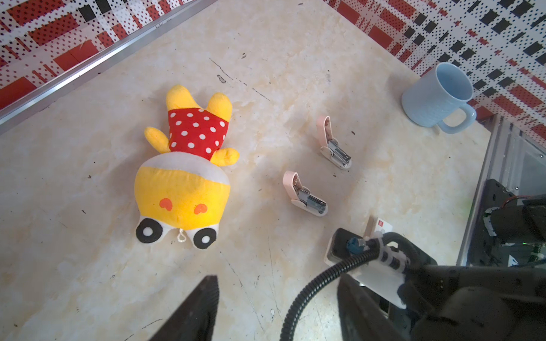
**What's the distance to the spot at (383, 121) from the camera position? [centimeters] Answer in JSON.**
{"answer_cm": 44.7}

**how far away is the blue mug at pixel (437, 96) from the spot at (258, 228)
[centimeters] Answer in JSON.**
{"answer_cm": 42.8}

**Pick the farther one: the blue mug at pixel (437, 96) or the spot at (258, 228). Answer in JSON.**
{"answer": "blue mug at pixel (437, 96)"}

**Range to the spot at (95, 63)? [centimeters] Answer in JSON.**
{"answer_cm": 37.7}

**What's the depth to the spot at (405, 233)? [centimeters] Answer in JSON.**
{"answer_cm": 37.0}

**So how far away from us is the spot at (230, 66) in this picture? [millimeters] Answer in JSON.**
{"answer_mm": 418}

